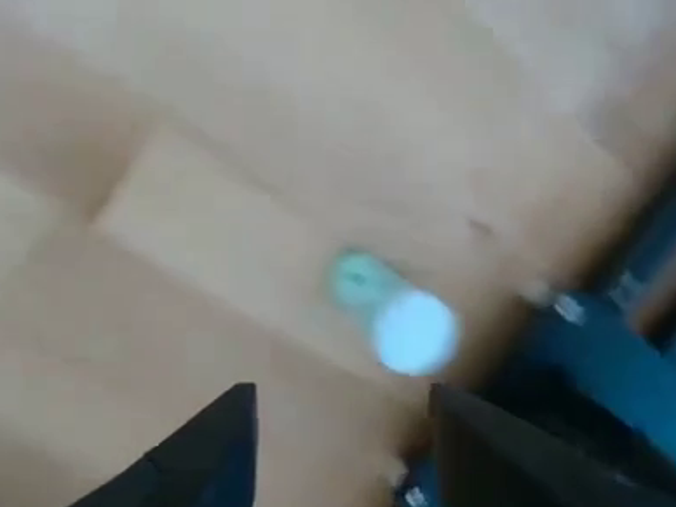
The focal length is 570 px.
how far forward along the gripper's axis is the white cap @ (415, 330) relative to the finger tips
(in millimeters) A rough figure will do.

Approx. 70 millimeters

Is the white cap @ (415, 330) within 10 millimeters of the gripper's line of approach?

No

